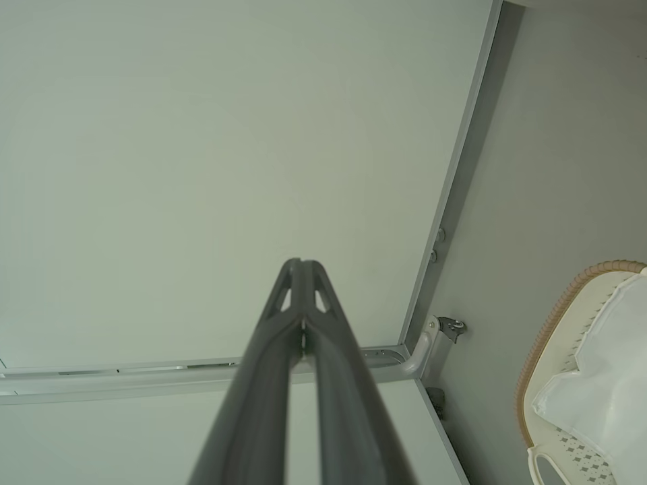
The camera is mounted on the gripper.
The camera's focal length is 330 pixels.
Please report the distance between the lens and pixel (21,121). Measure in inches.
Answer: 20.9 in
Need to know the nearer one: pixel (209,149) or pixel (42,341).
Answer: pixel (209,149)
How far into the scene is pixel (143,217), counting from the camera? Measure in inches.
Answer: 26.6 in
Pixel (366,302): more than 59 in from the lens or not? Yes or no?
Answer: no
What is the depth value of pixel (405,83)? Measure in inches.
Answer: 25.4 in
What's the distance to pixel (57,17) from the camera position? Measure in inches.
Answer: 18.8 in
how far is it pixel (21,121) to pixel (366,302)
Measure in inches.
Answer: 34.2 in
